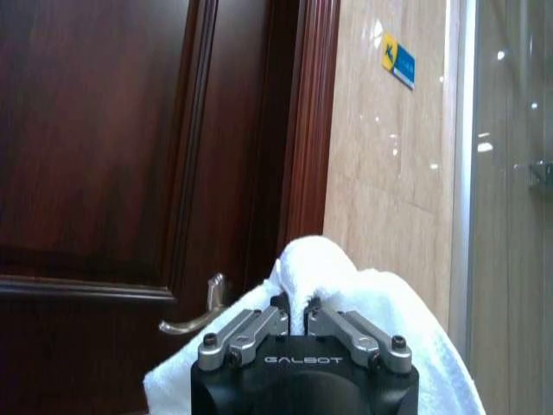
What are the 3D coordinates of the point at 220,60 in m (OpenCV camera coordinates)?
(-0.107, -0.199, 0.503)

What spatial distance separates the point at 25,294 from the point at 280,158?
0.37 metres

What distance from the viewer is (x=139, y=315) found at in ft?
1.38

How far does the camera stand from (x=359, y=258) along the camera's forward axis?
1.794ft

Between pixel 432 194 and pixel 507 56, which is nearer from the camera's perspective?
pixel 432 194

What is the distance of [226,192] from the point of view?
1.655ft

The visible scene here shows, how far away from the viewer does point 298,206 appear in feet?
1.50

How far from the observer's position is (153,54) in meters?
0.44

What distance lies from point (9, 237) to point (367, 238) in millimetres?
547

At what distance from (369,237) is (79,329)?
1.615 feet

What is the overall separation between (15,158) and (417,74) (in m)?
0.77

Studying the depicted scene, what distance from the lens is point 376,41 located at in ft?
1.96

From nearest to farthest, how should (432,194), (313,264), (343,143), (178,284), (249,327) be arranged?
(249,327) < (313,264) < (178,284) < (343,143) < (432,194)

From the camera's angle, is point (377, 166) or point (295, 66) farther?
point (377, 166)

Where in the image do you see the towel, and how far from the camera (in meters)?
[345, 285], 0.199 meters

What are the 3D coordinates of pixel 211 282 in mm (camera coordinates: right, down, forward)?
(-119, 94, 482)

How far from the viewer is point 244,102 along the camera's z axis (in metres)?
0.53

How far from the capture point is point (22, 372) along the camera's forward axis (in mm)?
344
